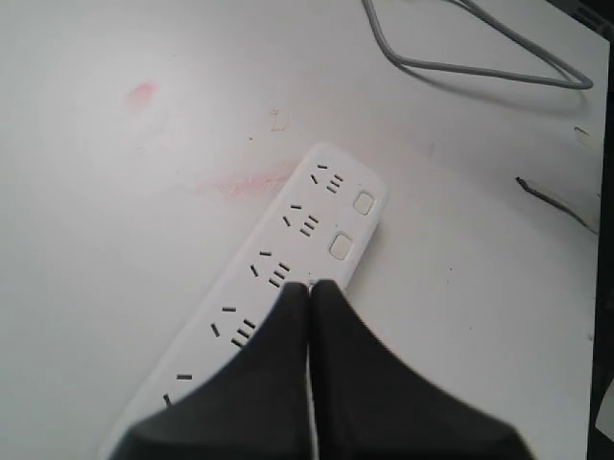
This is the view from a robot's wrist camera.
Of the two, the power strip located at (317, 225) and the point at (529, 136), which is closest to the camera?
power strip located at (317, 225)

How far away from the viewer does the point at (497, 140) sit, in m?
0.455

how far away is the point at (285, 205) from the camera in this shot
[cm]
30.2

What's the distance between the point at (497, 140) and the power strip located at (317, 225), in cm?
24.5

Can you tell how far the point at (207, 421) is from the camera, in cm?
5.9

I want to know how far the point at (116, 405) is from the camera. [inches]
9.9

